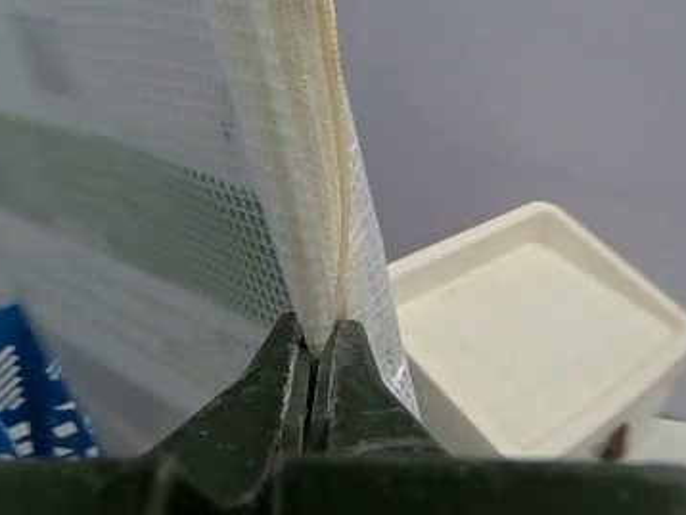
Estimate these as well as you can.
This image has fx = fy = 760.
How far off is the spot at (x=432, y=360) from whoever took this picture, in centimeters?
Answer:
55.0 centimeters.
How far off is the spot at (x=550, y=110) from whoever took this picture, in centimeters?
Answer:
71.1 centimeters.
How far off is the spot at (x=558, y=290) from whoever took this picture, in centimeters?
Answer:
67.6 centimeters.
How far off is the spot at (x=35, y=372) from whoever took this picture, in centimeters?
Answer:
49.4 centimeters.
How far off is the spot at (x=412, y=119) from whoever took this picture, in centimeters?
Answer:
72.6 centimeters.
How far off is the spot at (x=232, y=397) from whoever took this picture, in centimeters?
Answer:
10.1 centimeters.
